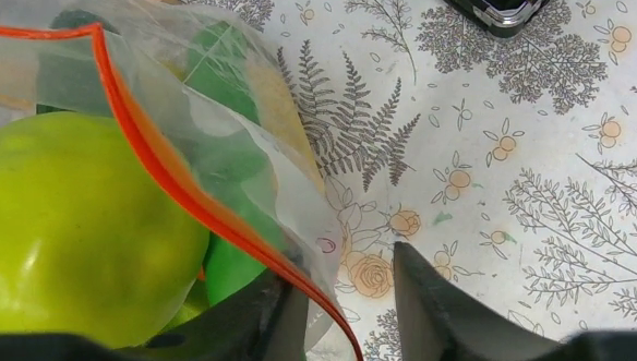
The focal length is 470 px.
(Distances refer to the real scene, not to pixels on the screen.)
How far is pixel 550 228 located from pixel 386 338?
0.12 m

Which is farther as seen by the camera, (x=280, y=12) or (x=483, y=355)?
(x=280, y=12)

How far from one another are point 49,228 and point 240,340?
0.245 feet

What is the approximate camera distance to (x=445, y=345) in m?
0.07

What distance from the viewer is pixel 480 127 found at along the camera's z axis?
11.49 inches

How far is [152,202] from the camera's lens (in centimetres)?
14.2

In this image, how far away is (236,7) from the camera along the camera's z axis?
35.2 centimetres

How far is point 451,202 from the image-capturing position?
290 mm

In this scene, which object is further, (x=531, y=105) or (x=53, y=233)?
(x=531, y=105)

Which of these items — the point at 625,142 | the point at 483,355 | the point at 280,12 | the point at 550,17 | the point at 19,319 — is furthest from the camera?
the point at 280,12

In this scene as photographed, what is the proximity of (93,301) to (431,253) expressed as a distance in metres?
0.21

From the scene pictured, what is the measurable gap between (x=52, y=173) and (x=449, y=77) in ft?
0.79

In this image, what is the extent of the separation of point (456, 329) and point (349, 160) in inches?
9.37

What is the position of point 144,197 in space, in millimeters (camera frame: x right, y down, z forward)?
(-50, 5, 140)

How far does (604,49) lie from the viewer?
27.8cm

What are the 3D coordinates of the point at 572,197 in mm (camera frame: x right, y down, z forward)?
(152, 10, 271)

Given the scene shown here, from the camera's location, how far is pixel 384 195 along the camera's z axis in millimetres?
302

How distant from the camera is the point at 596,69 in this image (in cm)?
27.7

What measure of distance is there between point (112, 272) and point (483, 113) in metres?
0.24

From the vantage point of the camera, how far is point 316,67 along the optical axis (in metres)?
0.33

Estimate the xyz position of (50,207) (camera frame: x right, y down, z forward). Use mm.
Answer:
(-68, 7, 125)

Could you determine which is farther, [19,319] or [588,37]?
[588,37]

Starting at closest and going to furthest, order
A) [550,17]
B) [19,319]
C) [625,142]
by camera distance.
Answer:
[19,319]
[625,142]
[550,17]
